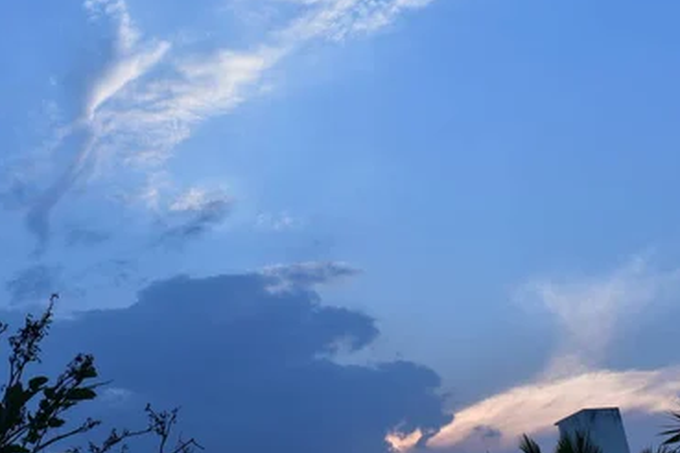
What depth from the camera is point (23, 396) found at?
372 cm

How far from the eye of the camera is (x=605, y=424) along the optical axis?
23373mm

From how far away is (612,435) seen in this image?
23220mm

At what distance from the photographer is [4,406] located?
12.2 ft
